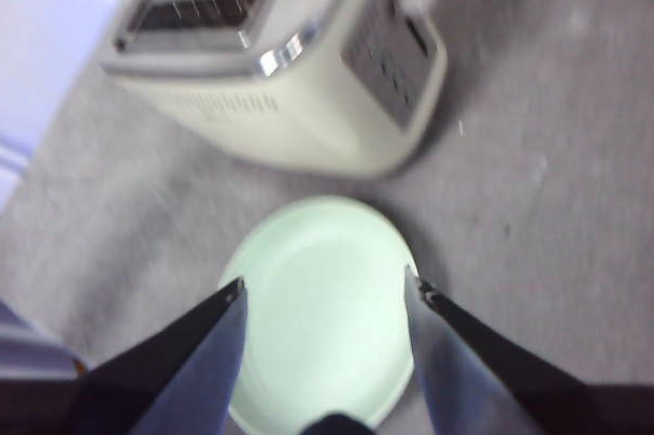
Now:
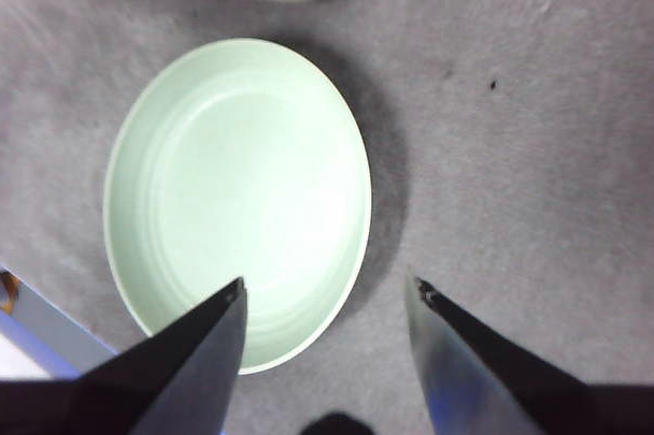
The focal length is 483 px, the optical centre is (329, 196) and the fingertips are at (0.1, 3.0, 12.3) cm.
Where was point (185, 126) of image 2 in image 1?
[278, 263]
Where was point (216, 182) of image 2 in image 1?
[300, 304]
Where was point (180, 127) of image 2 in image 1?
[274, 264]
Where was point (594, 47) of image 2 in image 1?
[574, 206]
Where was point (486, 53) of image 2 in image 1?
[500, 210]
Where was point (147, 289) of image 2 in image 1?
[243, 395]
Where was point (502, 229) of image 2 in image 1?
[523, 329]
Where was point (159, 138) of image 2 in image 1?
[257, 272]
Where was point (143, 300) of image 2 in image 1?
[240, 404]
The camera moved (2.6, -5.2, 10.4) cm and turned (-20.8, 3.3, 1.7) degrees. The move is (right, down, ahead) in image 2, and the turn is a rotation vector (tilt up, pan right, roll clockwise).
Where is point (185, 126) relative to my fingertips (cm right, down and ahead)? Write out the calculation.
Match in image 1: (278, 263)
Lens distortion: small
With the camera's turn undone = (278, 263) rotated by (20.8, -3.3, -1.7) degrees = (248, 87)
Disparity in x = 248 - 185 = 63 px
Pixels from centre = 248 - 329 = -81 px
Depth = (focal length * move right - pixels from centre * move ahead) / disparity = (483 * 2.6 - (-81) * 10.4) / 63 = (1255.8 - (-842.4)) / 63 = 2098.2 / 63 = 33.3 cm
Right of the camera = (x - centre x) * depth / focal length = (185 - 329) * 33.3 / 483 = -9.9 cm
Down from the camera = (y - centre y) * depth / focal length = (126 - 196) * 33.3 / 483 = -4.8 cm
From the fingertips = (right, down, depth) - fingertips = (-9.9, -4.8, 33.3) - (0.1, 3.0, 12.3) = (-10.0, -7.8, 21.0) cm
If I closed now, would that point be between the fingertips? no
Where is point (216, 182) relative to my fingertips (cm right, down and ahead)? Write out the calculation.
Match in image 1: (300, 304)
Lens distortion: small
With the camera's turn undone = (300, 304) rotated by (20.8, -3.3, -1.7) degrees = (273, 128)
Disparity in x = 273 - 216 = 57 px
Pixels from centre = 273 - 329 = -56 px
Depth = (focal length * move right - pixels from centre * move ahead) / disparity = (483 * 2.6 - (-56) * 10.4) / 57 = (1255.8 - (-582.4)) / 57 = 1838.2 / 57 = 32.2 cm
Right of the camera = (x - centre x) * depth / focal length = (216 - 329) * 32.2 / 483 = -7.5 cm
Down from the camera = (y - centre y) * depth / focal length = (182 - 196) * 32.2 / 483 = -0.9 cm
From the fingertips = (right, down, depth) - fingertips = (-7.5, -0.9, 32.2) - (0.1, 3.0, 12.3) = (-7.6, -3.9, 19.9) cm
If I closed now, would that point be between the fingertips? no
